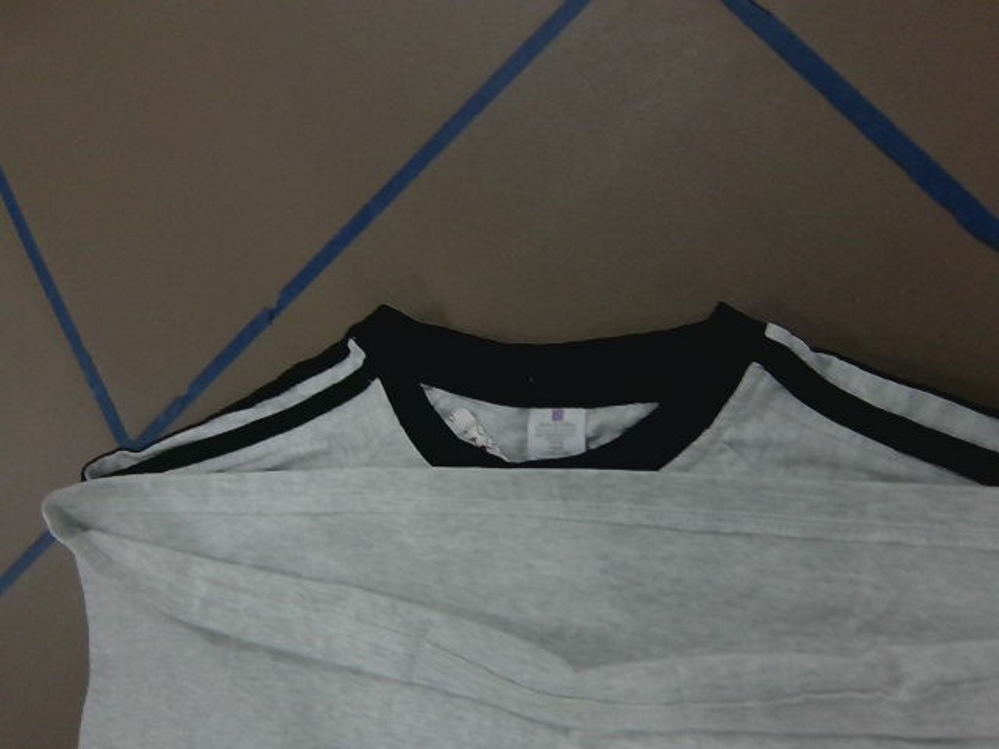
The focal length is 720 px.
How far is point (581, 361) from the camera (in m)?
0.312
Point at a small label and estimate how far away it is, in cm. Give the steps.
Position in the image: (556, 429)
Endpoints: (528, 434), (585, 432)
Apparent size = √((585 - 528)² + (434 - 432)²) = 57 px
Physical size ≈ 2.5 cm
Depth = focal length · physical size / apparent size = 720 · 2.5 / 57 = 31.6 cm
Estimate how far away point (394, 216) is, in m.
0.364
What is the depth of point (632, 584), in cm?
29.1
